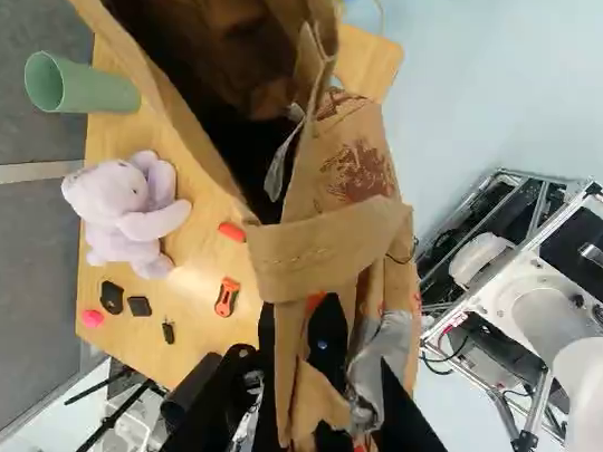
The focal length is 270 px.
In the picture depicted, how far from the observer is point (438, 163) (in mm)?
1124

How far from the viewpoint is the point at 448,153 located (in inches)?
43.59

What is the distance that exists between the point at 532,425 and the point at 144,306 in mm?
1023

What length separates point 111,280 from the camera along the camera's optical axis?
76.4 cm

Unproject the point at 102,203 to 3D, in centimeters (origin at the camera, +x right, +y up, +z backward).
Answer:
(-35.1, 3.9, -46.9)

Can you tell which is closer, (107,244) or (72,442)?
(107,244)

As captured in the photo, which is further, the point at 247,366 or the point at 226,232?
the point at 226,232

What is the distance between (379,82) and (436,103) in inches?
30.33

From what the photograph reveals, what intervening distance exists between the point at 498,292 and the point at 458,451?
1470mm

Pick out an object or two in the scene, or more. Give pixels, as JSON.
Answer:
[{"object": "brown paper bag", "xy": [353, 156]}]

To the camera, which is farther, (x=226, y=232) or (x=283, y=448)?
(x=226, y=232)

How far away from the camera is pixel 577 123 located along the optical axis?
98.0 centimetres

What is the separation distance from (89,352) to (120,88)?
3.439ft

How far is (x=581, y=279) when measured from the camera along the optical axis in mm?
617

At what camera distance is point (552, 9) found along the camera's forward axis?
91.5 cm

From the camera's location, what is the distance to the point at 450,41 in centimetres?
101.1

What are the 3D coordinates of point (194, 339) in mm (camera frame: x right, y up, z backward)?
(-303, -323, -741)

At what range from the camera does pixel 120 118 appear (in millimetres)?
605
